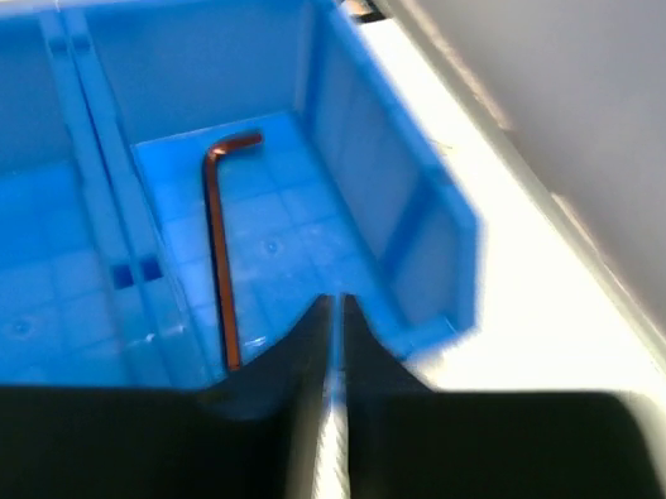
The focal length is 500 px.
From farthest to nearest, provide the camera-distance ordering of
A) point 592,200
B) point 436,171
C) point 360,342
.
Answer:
point 592,200
point 436,171
point 360,342

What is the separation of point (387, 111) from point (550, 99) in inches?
8.03

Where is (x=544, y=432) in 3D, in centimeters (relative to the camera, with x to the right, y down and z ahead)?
(1.4, 1.2, 3.2)

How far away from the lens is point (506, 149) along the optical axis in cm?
42.7

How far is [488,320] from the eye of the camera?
1.097 ft

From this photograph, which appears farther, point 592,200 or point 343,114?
point 592,200

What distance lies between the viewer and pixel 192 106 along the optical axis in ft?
1.148

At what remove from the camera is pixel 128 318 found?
0.191 metres

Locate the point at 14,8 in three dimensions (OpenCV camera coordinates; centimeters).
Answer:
(-16.3, -12.4, 26.1)

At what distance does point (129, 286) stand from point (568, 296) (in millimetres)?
299

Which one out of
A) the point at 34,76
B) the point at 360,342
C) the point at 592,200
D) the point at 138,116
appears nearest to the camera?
the point at 360,342

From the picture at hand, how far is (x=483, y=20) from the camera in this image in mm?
433

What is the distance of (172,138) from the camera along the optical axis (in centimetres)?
36.6

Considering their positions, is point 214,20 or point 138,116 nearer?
point 214,20

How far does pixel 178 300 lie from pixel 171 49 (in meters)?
0.179

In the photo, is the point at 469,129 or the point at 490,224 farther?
the point at 469,129

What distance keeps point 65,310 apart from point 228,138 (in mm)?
159

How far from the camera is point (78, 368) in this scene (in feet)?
0.937

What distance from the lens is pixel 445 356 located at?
0.317 meters

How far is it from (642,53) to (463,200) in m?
0.195

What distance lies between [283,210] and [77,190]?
13.8cm

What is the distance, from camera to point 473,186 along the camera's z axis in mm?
388

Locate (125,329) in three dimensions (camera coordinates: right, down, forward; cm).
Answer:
(-7.8, 3.0, 19.0)
